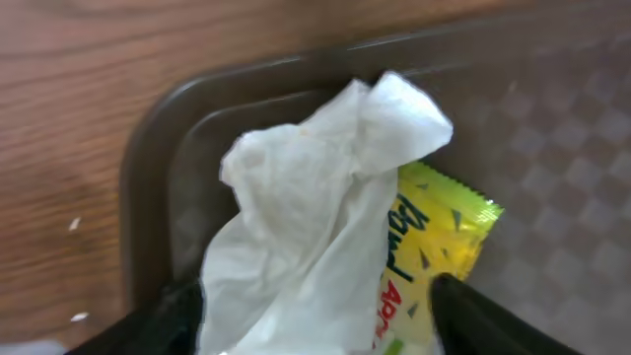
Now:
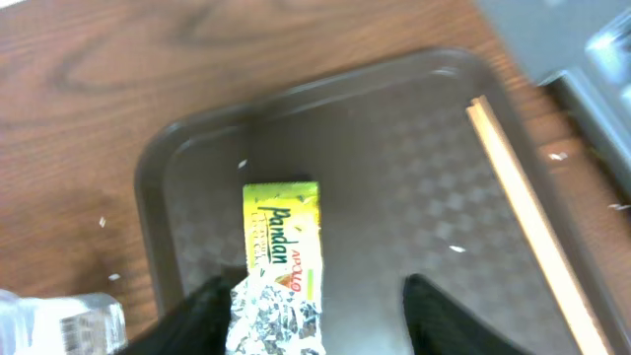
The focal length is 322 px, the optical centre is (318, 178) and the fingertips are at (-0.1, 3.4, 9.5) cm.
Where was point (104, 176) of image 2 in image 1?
[86, 152]
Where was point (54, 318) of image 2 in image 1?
out of view
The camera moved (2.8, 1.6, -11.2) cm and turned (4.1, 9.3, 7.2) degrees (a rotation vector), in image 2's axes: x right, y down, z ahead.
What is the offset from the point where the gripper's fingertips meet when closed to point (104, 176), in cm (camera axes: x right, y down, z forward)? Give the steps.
In image 1: (86, 152)
Lens distortion: small
With the camera's turn undone = (86, 152) rotated by (-4.1, -9.3, -7.2) degrees = (-5, 210)
Shift in x = -5 − 104 = -109 px
Pixels from centre = -5 − 318 = -323 px
Depth = (focal length × move right − pixels from centre × move ahead) / shift = (322 × 2.8 − (-323) × (-11.2)) / (-109) = (901.6 − 3617.6) / (-109) = -2716 / (-109) = 24.9 cm
Right of the camera ≈ -16.8 cm
Down from the camera ≈ -0.2 cm
Offset = (right, down, depth) − fingertips = (-16.8, -0.2, 24.9) − (-0.1, 3.4, 9.5) = (-16.7, -3.6, 15.4) cm
Would closing now pinch that exact spot? no
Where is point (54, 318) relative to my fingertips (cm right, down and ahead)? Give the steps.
In image 1: out of view, so can't triangulate
Estimated depth ≈ 16.5 cm
Right of the camera ≈ -13.7 cm
Down from the camera ≈ 7.3 cm
Offset = (right, down, depth) − fingertips = (-13.7, 7.3, 16.5) − (-0.1, 3.4, 9.5) = (-13.6, 3.9, 7.0) cm
Would closing now pinch that exact spot? no
